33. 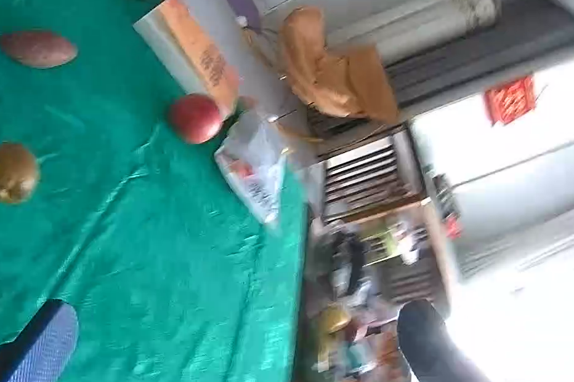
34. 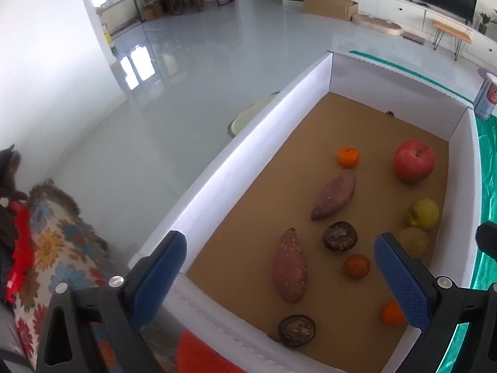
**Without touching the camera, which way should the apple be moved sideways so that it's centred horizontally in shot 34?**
Left

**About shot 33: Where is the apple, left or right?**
Left

